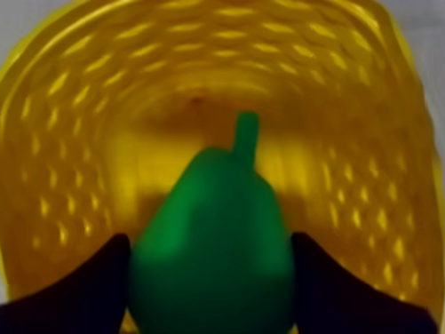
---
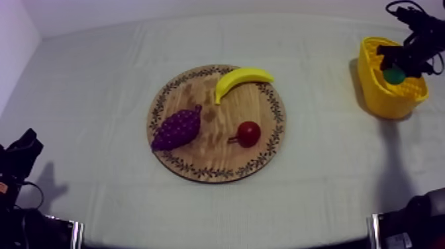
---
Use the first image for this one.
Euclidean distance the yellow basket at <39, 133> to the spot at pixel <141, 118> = 0.077 m
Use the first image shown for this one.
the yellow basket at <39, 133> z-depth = 0.147 m
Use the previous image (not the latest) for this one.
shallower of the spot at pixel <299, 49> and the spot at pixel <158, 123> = the spot at pixel <299, 49>
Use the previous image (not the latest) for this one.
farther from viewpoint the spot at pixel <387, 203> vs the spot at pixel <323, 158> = the spot at pixel <323, 158>
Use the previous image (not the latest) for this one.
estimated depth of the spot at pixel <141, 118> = 0.214 m
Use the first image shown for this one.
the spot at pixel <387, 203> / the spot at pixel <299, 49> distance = 0.095 m
